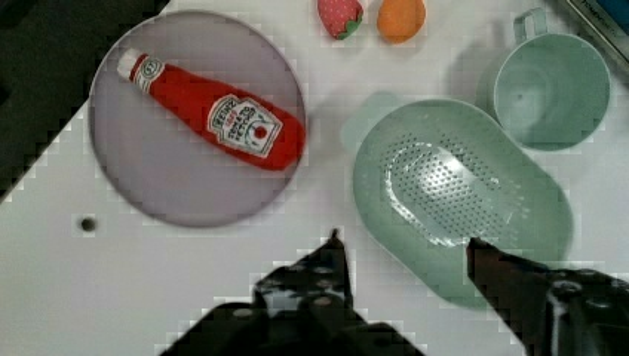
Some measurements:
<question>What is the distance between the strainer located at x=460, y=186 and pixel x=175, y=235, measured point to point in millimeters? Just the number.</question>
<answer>345</answer>
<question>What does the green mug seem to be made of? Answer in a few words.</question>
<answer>Probably plastic</answer>
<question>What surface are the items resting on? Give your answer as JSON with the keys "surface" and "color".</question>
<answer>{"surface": "flat tabletop", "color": "white"}</answer>
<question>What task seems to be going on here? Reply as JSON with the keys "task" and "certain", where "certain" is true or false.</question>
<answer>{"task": "handling or arranging kitchen items and play food", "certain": false}</answer>
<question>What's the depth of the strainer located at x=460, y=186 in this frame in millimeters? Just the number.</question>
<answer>537</answer>
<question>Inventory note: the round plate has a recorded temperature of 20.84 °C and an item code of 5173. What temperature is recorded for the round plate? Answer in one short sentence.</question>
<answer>The round plate's recorded temperature is 20.84 °C.</answer>
